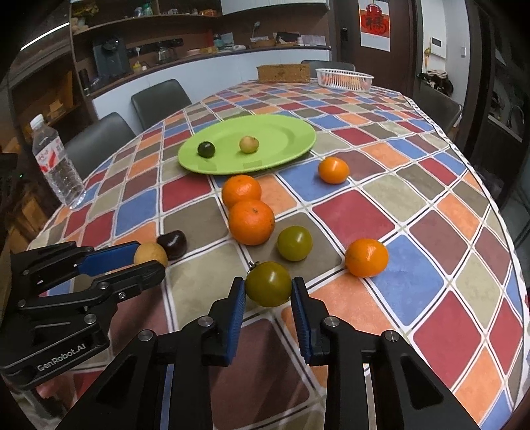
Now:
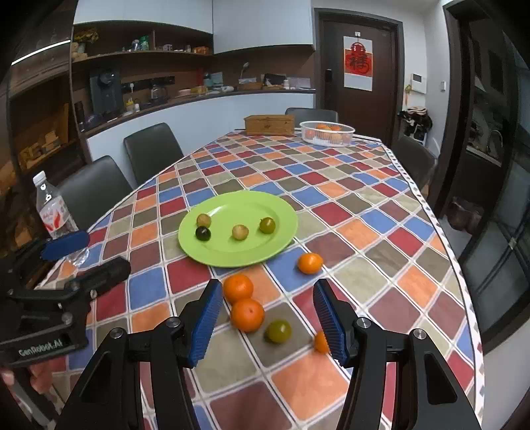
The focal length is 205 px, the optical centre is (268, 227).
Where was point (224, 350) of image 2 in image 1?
[216, 272]
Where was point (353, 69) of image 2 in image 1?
[370, 29]
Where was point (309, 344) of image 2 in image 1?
[337, 266]
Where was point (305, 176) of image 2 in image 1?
[323, 108]
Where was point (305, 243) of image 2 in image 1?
[326, 157]
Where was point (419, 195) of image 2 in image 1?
[446, 137]
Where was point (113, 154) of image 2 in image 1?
[120, 111]
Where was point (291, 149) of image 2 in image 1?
[306, 90]
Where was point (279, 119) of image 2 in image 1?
[293, 66]
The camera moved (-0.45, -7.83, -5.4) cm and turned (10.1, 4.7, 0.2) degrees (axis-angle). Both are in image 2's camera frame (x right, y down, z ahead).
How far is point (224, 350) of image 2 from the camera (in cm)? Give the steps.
In image 1: (216, 272)
Lens distortion: too large to triangulate
Estimated depth ≈ 20.5 cm
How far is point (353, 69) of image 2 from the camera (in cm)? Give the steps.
In image 1: (370, 29)
Lens distortion: too large to triangulate
Estimated depth ≈ 162.2 cm
